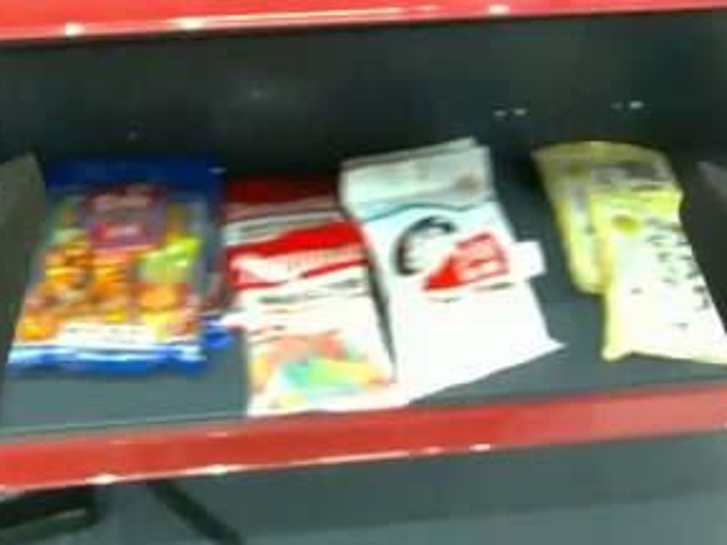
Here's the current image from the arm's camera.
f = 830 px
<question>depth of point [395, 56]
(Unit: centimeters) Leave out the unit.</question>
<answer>76.5</answer>
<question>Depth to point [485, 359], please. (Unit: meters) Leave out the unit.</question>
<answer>0.697</answer>
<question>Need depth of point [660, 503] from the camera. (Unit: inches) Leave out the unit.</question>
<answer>42.1</answer>
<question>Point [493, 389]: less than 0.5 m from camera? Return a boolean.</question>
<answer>false</answer>
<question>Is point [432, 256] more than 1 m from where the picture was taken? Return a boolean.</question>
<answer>false</answer>
